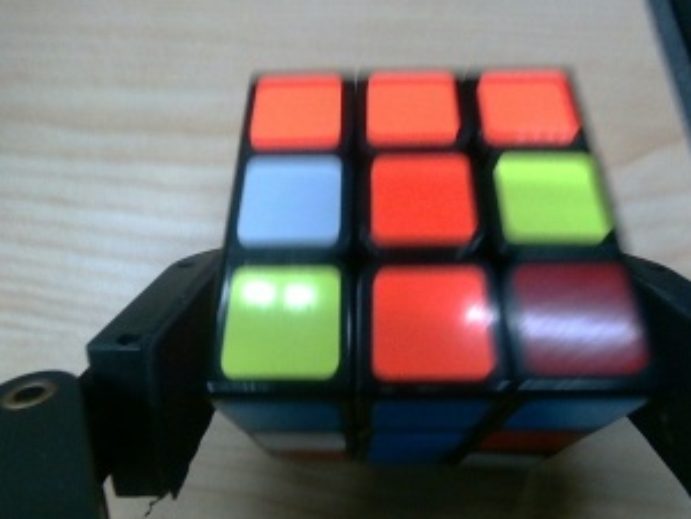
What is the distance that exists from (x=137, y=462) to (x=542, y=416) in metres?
0.053

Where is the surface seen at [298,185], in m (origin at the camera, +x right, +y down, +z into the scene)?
(-0.006, -0.010, 0.066)

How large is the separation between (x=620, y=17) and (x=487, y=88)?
14.4cm

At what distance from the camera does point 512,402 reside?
5.7 centimetres

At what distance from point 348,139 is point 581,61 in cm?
13.4

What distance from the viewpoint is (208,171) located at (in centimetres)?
15.0

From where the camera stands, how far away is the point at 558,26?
0.575 ft

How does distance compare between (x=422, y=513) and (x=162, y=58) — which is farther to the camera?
(x=162, y=58)

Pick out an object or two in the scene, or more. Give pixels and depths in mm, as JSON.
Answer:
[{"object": "multicoloured puzzle cube", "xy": [422, 227], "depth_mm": 63}]

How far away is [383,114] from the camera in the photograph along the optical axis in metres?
0.071

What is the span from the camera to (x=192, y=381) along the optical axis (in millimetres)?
76

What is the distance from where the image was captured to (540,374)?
0.055 m

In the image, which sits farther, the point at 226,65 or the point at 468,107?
the point at 226,65

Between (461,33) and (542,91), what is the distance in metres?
0.117

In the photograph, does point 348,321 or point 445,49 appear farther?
point 445,49

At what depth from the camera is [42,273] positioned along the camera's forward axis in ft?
0.442

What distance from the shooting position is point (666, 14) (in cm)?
119.7

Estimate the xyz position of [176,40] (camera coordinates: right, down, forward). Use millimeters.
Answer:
(-60, -78, 180)
